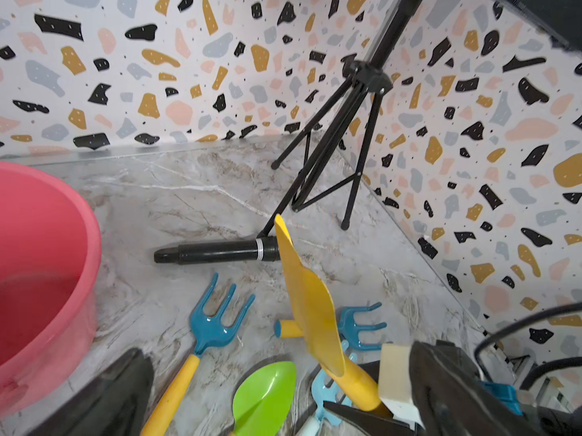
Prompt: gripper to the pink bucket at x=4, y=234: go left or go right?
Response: Left

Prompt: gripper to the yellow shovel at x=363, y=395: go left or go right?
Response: Right

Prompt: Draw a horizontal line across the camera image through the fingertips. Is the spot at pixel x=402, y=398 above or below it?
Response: Below

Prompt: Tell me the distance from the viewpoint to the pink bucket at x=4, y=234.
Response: Approx. 30.0 cm

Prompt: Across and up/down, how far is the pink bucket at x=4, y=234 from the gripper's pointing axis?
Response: Left 31.3 cm, down 7.1 cm

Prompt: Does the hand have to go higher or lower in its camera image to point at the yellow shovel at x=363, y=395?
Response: Down

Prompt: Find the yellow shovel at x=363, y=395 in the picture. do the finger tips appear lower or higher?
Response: Higher

